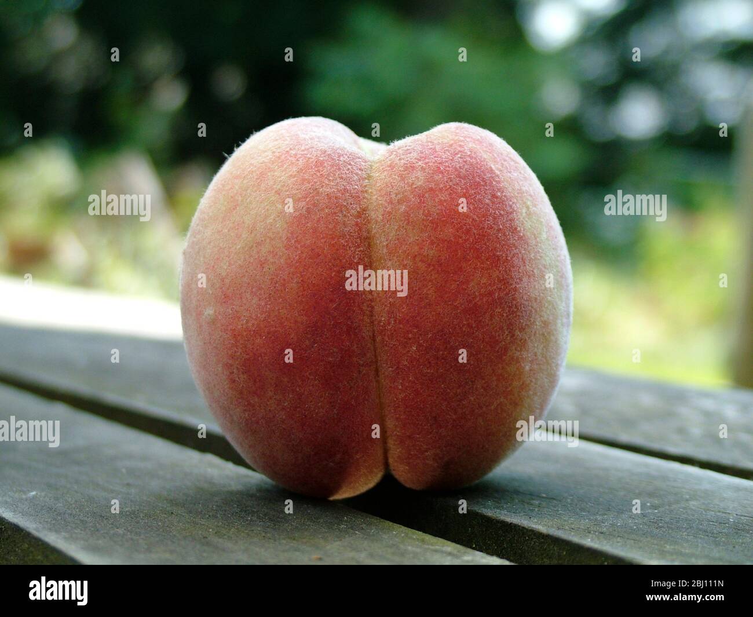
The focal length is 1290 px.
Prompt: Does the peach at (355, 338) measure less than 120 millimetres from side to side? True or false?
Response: true

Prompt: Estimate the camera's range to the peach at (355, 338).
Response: 236 millimetres

